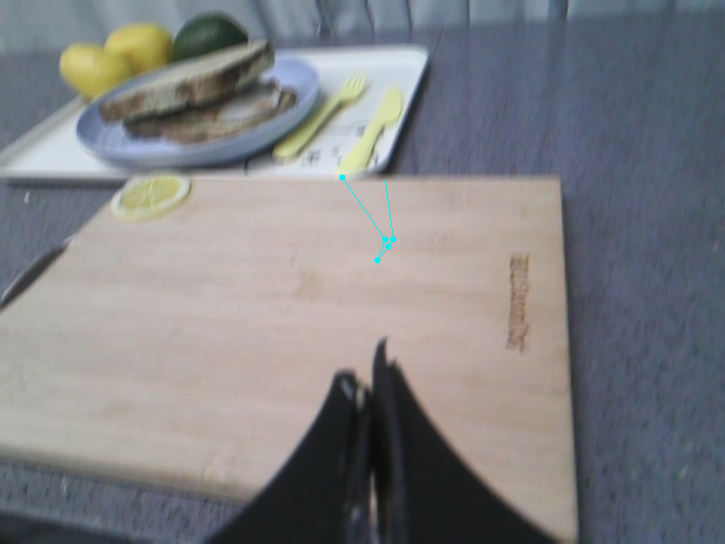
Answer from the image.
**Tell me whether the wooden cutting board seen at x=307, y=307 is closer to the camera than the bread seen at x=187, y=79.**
Yep.

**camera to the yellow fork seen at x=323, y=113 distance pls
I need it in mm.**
521

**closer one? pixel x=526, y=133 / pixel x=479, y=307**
pixel x=479, y=307

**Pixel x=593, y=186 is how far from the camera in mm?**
388

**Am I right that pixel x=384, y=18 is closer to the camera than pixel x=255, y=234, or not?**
Nope.

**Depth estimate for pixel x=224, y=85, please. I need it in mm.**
454

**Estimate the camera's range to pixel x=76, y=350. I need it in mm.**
307

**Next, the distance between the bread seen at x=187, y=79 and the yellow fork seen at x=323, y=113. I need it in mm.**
124

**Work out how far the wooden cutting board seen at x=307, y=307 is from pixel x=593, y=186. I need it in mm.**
221

